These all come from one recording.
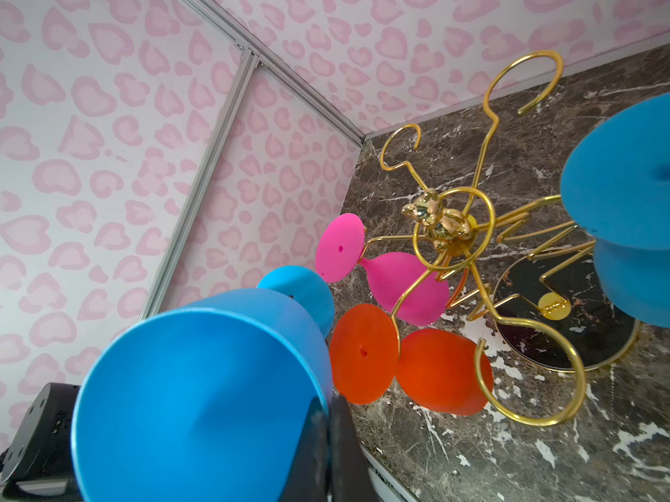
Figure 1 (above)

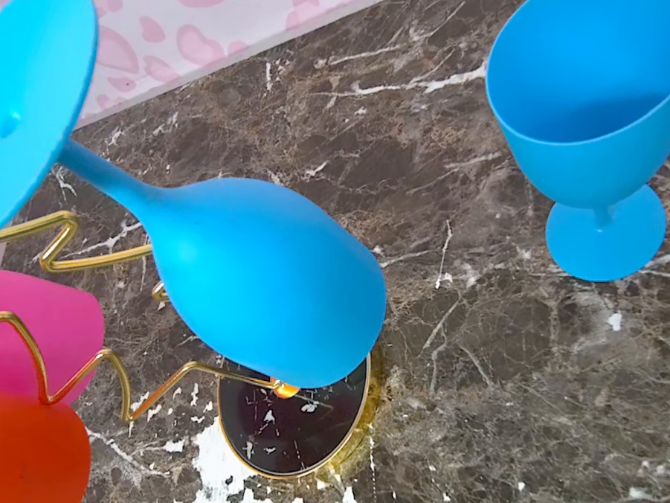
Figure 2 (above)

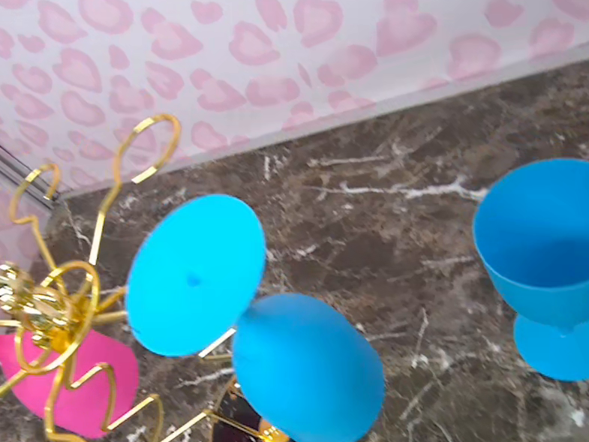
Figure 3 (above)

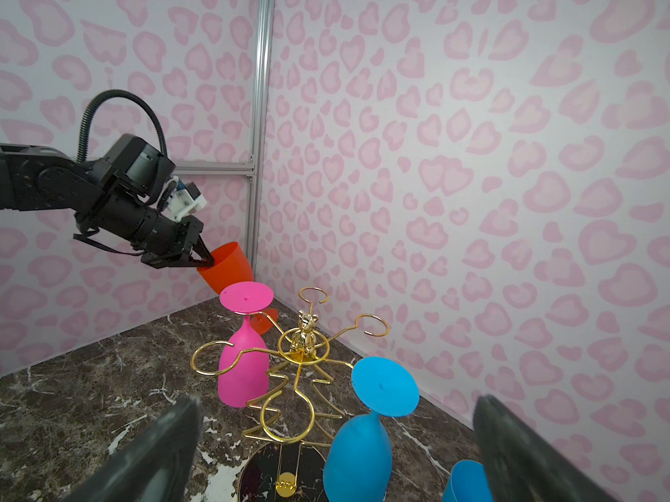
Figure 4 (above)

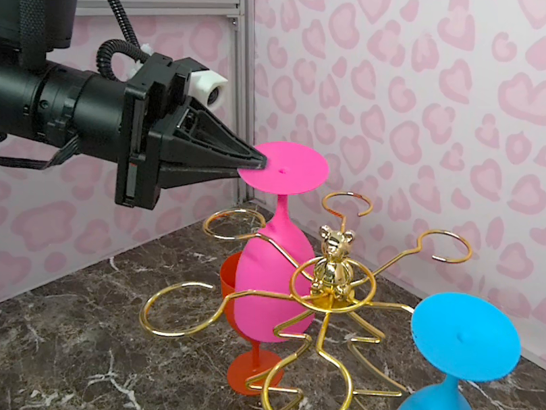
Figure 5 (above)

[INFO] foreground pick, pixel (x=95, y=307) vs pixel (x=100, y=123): pixel (x=100, y=123)
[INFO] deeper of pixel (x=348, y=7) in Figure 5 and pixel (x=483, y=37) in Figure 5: pixel (x=348, y=7) in Figure 5
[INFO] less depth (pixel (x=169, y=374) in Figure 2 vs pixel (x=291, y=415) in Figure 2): pixel (x=291, y=415) in Figure 2
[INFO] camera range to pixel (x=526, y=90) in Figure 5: 581 mm
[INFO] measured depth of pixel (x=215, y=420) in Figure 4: 562 mm
